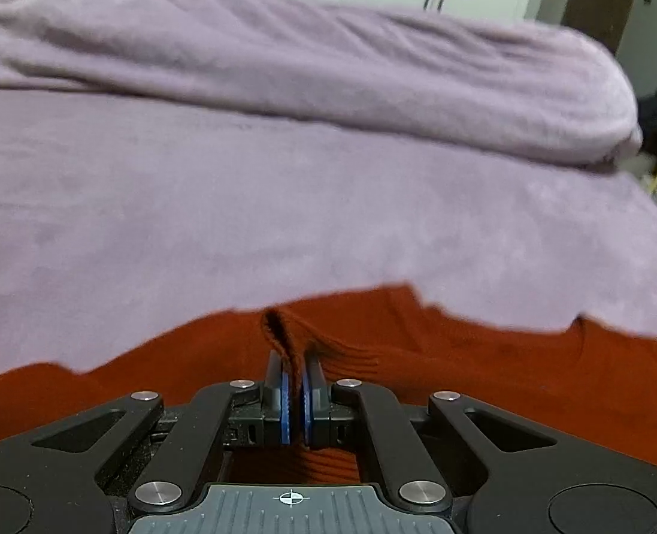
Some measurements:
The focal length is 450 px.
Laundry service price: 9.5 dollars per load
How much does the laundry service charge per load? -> The laundry service charges 9.5 dollars per load.
Between the point at (x=430, y=164) and the purple bed cover at (x=167, y=217), which is nearer the lens? -> The purple bed cover at (x=167, y=217) is closer.
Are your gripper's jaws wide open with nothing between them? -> No
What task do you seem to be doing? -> I seem to be handling or folding a piece of clothing on a bed.
how far is it the rolled purple duvet at (x=288, y=62) to the point at (x=91, y=156) -> Roughly 11.3 inches in a straight line.
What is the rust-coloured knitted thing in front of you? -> A knitted garment, like a sweater
